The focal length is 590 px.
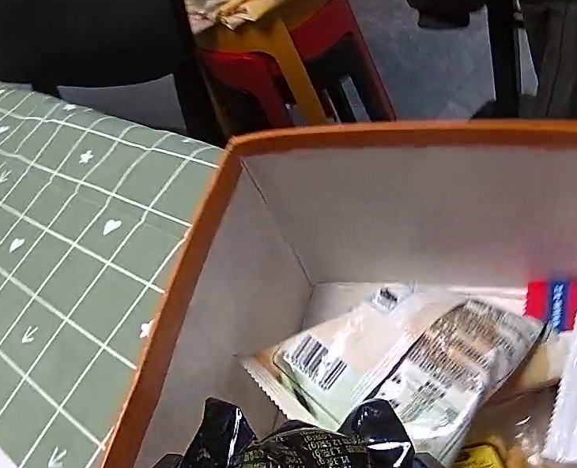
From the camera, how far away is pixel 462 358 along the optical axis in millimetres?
197

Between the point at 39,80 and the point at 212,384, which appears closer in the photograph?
the point at 212,384

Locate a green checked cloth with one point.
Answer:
(24,275)

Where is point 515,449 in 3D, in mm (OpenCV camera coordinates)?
(85, 78, 197)

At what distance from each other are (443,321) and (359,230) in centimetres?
7.3

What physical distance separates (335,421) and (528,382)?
75 millimetres

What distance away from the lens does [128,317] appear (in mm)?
359

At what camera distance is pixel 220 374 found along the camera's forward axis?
231 mm

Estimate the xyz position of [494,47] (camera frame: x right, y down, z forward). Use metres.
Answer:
(0.266, -0.254, 0.721)

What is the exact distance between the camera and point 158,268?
1.231 feet

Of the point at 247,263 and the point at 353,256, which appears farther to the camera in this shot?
the point at 353,256

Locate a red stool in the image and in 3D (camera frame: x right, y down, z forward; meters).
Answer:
[293,54], at (0.007, -0.298, 0.942)

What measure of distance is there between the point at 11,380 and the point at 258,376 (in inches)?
8.44

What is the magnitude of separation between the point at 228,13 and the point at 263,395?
0.743m

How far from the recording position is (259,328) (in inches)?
10.39

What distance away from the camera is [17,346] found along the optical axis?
38.1cm

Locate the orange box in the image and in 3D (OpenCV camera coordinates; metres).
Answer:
(175,306), at (-0.041, 0.025, 0.207)

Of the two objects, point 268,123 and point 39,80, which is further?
point 268,123

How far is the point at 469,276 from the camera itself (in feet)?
0.920

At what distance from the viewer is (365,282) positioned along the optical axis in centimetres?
30.9

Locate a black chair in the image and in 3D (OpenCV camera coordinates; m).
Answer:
[80,14], at (-0.227, -0.249, 0.594)
